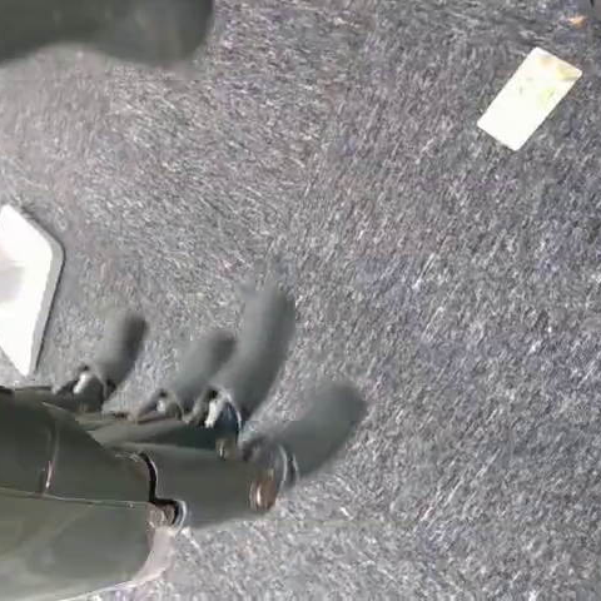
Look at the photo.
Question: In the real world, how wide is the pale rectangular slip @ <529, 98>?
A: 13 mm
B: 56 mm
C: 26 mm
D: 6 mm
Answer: B

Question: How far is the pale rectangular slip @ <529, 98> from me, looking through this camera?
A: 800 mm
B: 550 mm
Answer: B

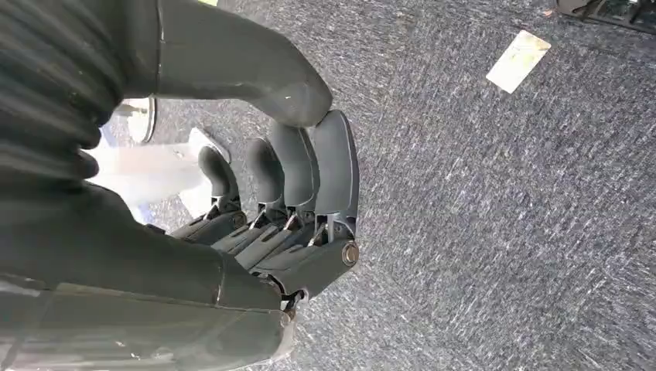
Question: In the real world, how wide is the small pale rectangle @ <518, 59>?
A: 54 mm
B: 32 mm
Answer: A

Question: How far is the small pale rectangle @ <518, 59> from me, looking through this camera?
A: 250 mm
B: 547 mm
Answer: B

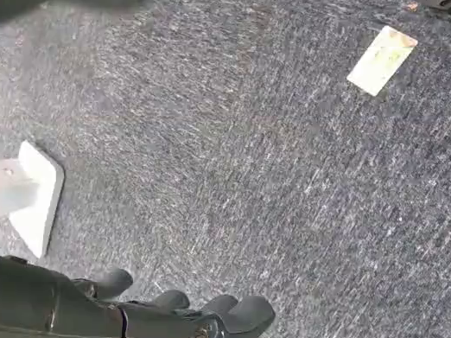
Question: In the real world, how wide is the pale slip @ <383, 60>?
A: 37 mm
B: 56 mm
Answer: B

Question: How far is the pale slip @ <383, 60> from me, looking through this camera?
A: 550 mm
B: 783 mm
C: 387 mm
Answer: A

